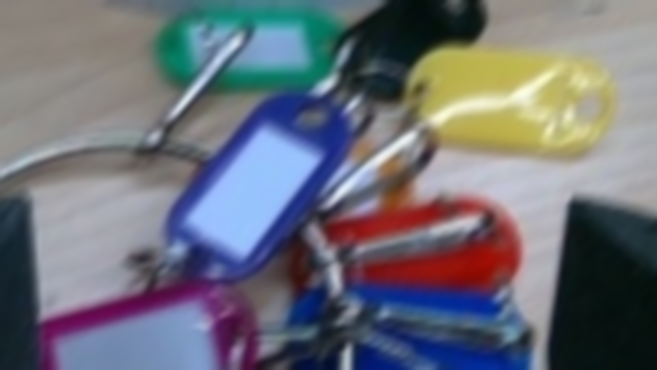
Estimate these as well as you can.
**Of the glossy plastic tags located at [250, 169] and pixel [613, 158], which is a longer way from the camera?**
pixel [613, 158]

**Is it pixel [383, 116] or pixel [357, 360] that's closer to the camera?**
pixel [357, 360]

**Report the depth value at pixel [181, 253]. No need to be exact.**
15 centimeters

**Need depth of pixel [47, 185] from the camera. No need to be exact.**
17 centimeters

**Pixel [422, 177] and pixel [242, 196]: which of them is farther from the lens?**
pixel [422, 177]

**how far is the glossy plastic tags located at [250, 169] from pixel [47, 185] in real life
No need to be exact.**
5 centimeters

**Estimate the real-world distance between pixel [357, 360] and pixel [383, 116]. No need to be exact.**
6 centimeters

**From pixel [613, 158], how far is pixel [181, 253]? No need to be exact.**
11 centimeters

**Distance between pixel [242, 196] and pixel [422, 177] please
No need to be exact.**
5 centimeters

